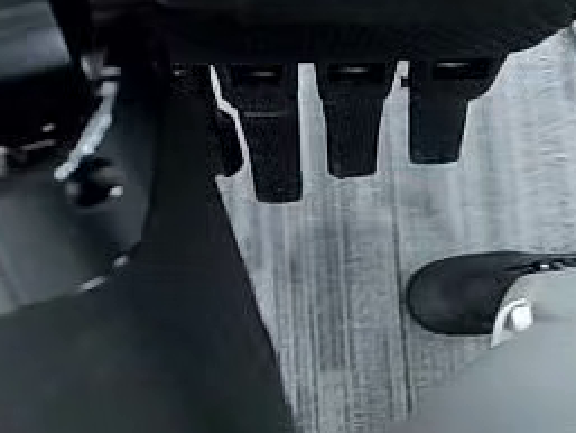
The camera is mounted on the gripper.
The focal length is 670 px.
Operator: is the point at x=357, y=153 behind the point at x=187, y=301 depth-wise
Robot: Yep
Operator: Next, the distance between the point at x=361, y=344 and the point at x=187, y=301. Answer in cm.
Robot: About 53.3 centimetres
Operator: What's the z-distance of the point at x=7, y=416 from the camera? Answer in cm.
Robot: About 6.3 centimetres
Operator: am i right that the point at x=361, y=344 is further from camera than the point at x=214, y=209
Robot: Yep
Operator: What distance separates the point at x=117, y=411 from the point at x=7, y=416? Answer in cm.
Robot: About 1.0 centimetres
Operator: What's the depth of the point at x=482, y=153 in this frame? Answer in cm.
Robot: About 59.0 centimetres
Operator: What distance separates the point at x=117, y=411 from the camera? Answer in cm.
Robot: About 6.4 centimetres
